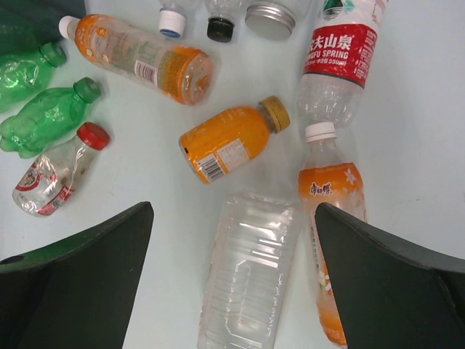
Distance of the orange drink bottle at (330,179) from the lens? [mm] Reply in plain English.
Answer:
Seen from the camera, the orange drink bottle at (330,179) lies at a depth of 265 millimeters.
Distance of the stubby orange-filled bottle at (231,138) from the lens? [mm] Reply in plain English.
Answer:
Seen from the camera, the stubby orange-filled bottle at (231,138) lies at a depth of 290 millimeters.
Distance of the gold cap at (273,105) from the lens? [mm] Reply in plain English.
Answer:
Seen from the camera, the gold cap at (273,105) lies at a depth of 302 millimeters.
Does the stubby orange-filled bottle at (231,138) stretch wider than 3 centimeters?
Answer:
Yes
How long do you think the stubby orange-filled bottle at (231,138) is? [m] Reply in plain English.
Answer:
End to end, the stubby orange-filled bottle at (231,138) spans about 0.116 meters.
